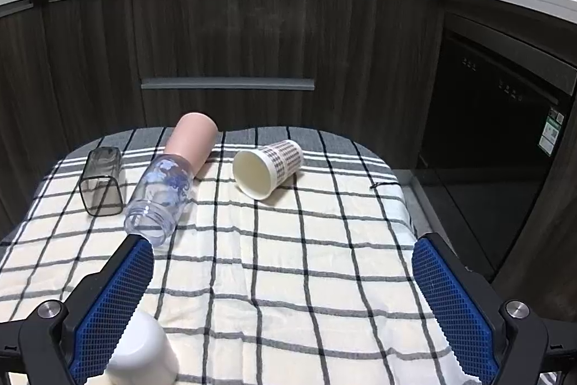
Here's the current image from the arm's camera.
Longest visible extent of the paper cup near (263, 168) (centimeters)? Somewhere around 10 centimeters.
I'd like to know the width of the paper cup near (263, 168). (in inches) 2 inches
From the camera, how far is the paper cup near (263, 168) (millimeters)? Estimated at 447 millimeters.
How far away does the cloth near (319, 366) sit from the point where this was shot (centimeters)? It's 26 centimeters away.
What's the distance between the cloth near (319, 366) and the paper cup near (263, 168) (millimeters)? 259 millimeters or so.
